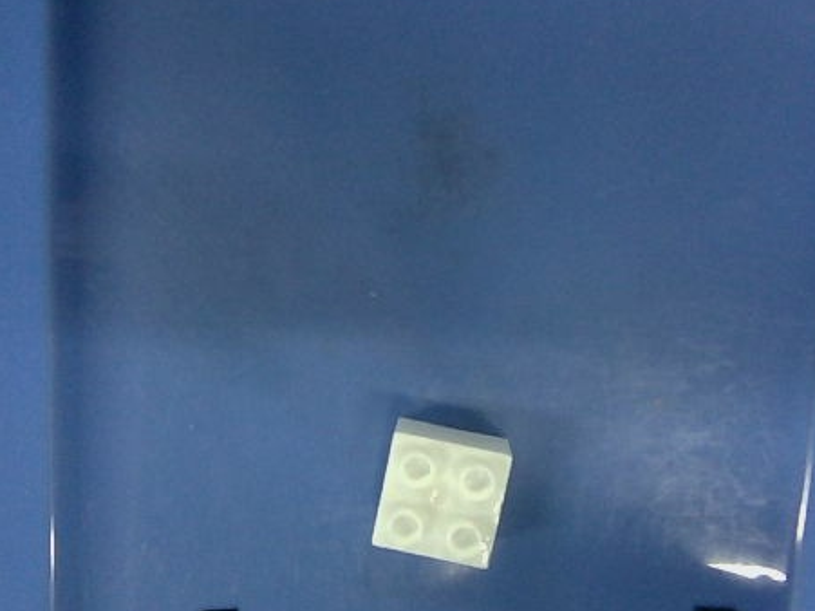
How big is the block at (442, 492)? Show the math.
Actual span ≈ 3.5 cm
Endpoints: (429, 555), (456, 428)
Span in the image = sqrt((456 - 429)^2 + (555 - 428)^2) = 130 px
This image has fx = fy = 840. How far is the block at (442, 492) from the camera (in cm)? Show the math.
Depth = focal length * actual span / span in the image = 840 * 3.5 / 130 = 22.6 cm
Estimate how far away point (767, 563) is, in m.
0.242
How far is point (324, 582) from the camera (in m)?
0.250
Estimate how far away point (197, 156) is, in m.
0.238
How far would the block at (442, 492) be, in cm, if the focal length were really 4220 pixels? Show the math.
Depth = focal length * actual span / span in the image = 4220 * 3.5 / 130 = 113.6 cm
